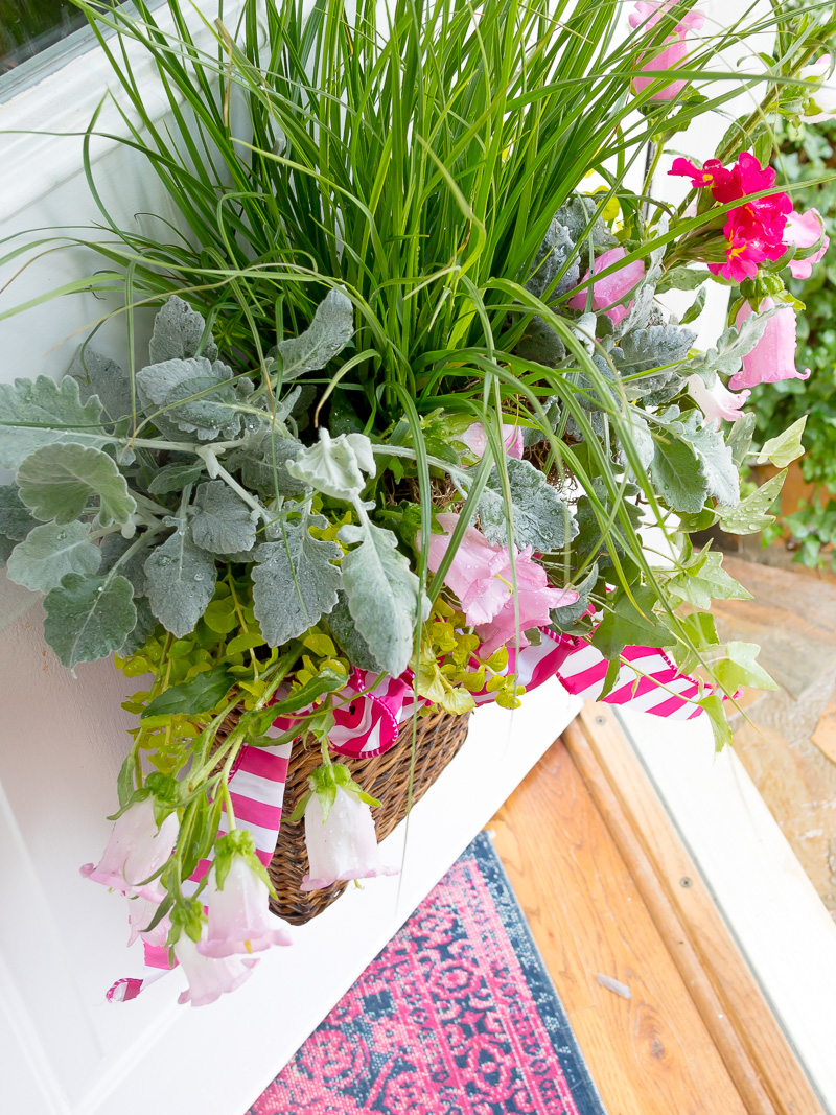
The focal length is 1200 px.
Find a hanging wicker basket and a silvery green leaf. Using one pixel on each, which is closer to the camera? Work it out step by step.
Hanging wicker basket: at (374, 784), depth ≈ 90.3 cm
Silvery green leaf: at (381, 595), depth ≈ 64.4 cm
Comparison: 64.4 < 90.3
Closer: silvery green leaf
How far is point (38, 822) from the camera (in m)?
0.91
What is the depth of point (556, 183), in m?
0.82
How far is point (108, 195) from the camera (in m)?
0.76
